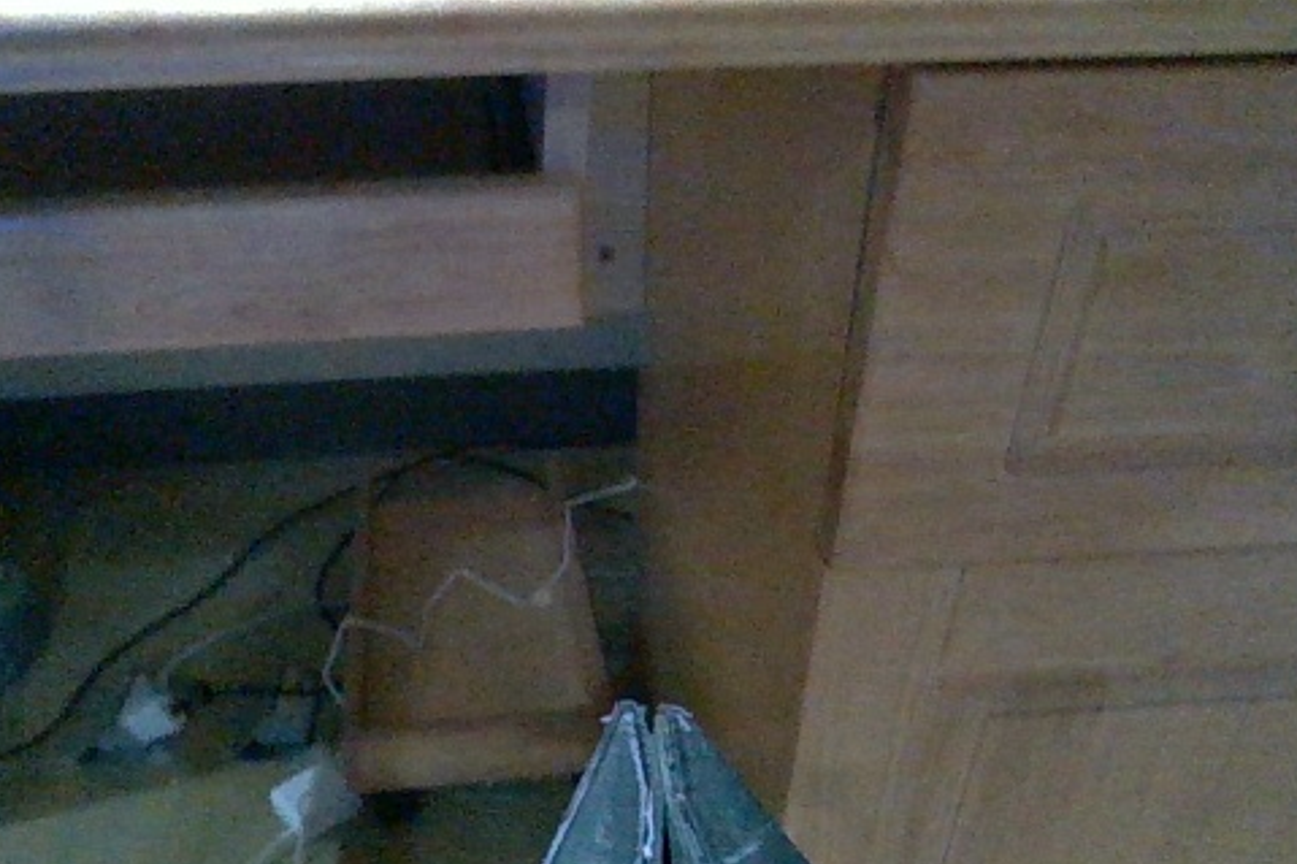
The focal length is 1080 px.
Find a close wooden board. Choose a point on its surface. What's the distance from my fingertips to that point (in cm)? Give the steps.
Where the fingertips would meet: pixel (637, 745), depth ≈ 10.0 cm
Close wooden board: pixel (242, 266), depth ≈ 33.1 cm
Forward = object depth − fingertip depth = 33.1 − 10.0 = 23.1 cm
Right of the fingertips ≈ -10.3 cm
Down from the fingertips ≈ -9.5 cm
Straight-line distance = √(forward² + right² + down²) = √(23.1² + (-10.3)² + (-9.5)²) = 27.0 cm
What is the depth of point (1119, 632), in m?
0.477
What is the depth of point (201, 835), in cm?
103.7
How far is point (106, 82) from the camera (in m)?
0.310
